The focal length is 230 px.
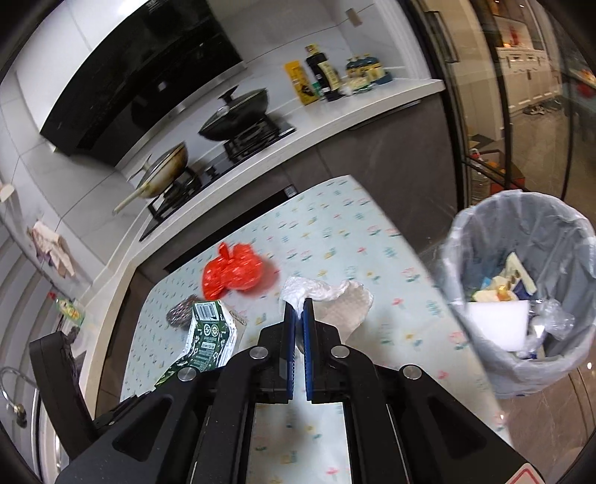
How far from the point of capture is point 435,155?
2.325 ft

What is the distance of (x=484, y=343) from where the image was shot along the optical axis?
151mm

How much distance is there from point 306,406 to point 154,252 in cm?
78.3

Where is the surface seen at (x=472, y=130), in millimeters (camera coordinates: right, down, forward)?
(710, -493, 654)

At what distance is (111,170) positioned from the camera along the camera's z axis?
2.991 feet

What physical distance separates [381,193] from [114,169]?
1.376 meters

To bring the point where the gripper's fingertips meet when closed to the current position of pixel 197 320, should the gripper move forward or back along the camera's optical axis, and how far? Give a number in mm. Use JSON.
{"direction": "forward", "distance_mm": 84}

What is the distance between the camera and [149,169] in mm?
777

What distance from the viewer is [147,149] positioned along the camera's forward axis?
3.172ft

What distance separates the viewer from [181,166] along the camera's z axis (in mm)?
831

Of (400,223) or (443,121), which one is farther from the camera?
(400,223)

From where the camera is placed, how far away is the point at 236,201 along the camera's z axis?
27.47 inches

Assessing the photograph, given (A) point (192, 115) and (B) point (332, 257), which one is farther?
(A) point (192, 115)

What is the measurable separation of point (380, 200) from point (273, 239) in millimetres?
522

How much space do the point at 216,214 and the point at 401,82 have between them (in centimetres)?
83.3

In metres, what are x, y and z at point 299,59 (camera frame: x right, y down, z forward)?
(-0.001, -0.948, 0.860)

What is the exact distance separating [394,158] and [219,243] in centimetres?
61.7

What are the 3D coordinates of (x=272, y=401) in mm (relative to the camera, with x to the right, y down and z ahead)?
(-9, 52, 67)

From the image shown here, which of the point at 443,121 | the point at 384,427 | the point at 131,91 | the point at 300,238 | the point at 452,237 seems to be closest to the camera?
the point at 384,427

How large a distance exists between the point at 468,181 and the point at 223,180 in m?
0.999

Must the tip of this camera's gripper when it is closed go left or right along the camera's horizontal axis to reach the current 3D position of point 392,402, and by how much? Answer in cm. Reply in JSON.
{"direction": "right", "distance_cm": 3.1}

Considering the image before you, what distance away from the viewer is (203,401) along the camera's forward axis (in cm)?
6.1

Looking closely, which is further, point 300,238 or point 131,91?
point 131,91

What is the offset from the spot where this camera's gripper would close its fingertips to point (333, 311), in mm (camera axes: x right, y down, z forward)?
(20, 0, 6)

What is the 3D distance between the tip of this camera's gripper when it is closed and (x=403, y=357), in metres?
0.135

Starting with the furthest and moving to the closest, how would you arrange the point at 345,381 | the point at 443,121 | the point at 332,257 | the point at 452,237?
1. the point at 443,121
2. the point at 332,257
3. the point at 452,237
4. the point at 345,381

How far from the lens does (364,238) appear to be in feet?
1.056
